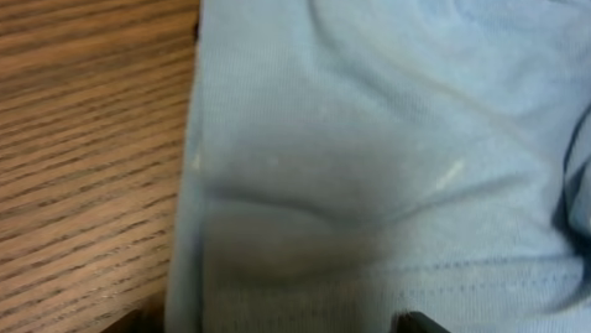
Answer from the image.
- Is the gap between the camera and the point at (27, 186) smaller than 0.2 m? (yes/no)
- yes
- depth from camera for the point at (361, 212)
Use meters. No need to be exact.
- It's 0.10 m away.
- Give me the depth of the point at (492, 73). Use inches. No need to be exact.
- Close to 5 in.
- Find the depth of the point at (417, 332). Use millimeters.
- 83 mm.
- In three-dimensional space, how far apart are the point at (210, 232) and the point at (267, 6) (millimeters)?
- Around 63 mm.
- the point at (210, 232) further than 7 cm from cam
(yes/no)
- yes
